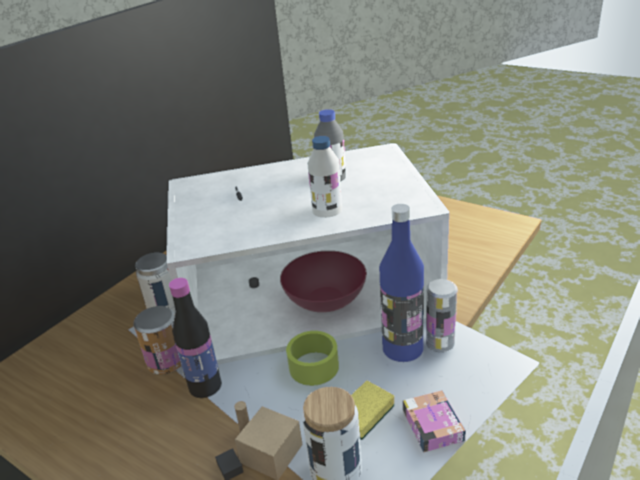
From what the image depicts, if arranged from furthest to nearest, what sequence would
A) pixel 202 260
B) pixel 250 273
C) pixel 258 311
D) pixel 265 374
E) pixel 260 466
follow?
1. pixel 250 273
2. pixel 258 311
3. pixel 265 374
4. pixel 202 260
5. pixel 260 466

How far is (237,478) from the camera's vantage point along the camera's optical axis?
0.929 metres

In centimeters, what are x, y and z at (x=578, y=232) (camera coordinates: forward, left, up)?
(301.4, -128.0, 3.7)

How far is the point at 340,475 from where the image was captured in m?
0.867

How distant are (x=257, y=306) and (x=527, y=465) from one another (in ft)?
3.905

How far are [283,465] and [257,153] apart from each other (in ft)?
3.261

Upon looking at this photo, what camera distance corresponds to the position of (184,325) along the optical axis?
993 millimetres

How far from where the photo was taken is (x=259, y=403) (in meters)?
1.051

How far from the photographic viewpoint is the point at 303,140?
167.93 inches

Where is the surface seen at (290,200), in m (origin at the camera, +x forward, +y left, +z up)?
(1.152, 0.056, 0.075)

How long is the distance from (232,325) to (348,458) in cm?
44.0

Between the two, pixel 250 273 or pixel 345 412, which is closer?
pixel 345 412

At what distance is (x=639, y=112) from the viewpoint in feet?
13.698

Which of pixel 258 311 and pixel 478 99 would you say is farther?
pixel 478 99

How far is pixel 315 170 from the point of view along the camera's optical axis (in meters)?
1.040

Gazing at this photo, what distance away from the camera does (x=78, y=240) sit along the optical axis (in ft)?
4.264

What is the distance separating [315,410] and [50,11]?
3.546m
